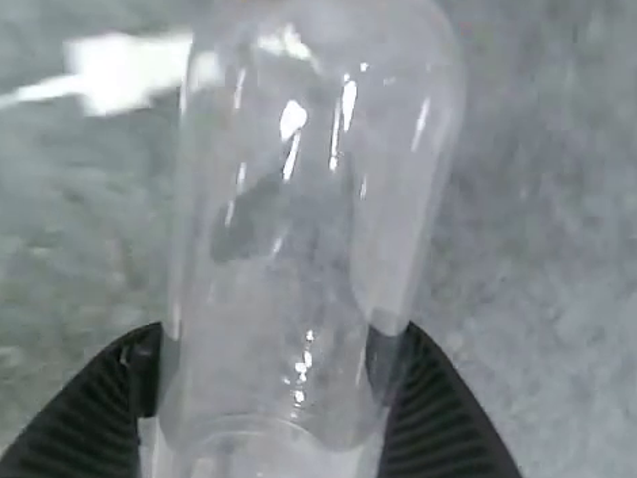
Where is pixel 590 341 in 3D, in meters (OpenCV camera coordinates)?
(0.114, 0.043, 0.264)

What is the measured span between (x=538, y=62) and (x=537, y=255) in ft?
0.241

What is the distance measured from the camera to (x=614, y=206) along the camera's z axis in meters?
0.244

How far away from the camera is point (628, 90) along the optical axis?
23.0cm

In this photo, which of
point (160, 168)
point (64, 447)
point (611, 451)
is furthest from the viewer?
point (611, 451)

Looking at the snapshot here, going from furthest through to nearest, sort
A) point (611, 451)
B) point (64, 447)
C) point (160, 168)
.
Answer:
point (611, 451) > point (160, 168) > point (64, 447)

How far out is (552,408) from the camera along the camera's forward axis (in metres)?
0.272

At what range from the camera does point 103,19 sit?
19.1 cm

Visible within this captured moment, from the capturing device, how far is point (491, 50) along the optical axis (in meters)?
0.216

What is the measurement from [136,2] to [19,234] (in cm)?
8.7

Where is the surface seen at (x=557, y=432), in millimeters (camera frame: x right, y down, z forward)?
(106, 86, 277)

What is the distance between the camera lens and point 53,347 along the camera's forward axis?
22.0 centimetres

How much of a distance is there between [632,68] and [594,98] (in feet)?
0.055

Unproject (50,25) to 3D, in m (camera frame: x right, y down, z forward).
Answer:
(-0.084, -0.067, 0.189)

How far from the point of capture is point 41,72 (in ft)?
0.630

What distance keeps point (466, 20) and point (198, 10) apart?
0.296ft

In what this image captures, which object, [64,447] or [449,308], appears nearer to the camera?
[64,447]

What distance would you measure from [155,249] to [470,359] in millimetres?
136

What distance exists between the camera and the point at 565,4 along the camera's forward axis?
0.707 ft

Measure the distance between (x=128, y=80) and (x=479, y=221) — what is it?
0.137 metres

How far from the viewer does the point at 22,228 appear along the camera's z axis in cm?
20.5

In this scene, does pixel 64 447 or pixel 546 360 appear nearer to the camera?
pixel 64 447

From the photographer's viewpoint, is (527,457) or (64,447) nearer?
(64,447)
